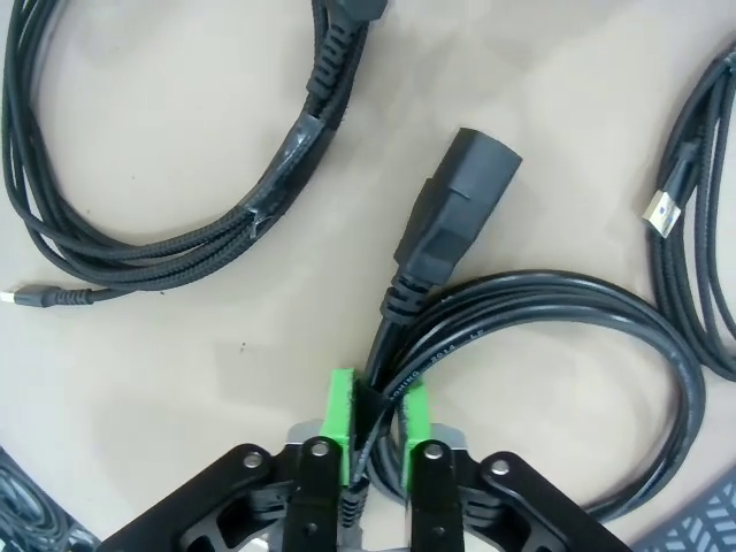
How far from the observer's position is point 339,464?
0.09m

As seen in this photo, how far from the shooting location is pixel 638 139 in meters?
0.12

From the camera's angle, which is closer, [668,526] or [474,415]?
[474,415]

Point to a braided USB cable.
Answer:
[182, 244]

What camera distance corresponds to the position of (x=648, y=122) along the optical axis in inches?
4.50

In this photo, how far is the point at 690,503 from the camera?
175 millimetres

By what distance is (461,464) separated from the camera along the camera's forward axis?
98mm

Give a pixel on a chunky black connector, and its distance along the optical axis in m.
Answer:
(461, 190), 0.104 m

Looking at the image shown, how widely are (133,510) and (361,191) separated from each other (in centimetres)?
22.2

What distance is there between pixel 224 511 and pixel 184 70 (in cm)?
13.2

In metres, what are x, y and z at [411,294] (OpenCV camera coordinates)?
(0.012, 0.003, 0.119)

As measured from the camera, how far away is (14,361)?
167mm

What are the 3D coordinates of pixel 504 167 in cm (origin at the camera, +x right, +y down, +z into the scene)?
(3.6, -3.1, 10.3)

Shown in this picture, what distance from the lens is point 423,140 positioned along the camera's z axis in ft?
0.41

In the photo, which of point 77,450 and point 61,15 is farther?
point 77,450

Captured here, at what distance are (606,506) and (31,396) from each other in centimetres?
31.1

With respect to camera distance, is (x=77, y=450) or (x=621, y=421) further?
(x=77, y=450)

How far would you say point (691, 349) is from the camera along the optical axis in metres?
0.13

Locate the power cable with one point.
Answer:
[541, 309]

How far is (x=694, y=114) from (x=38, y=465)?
0.39 m
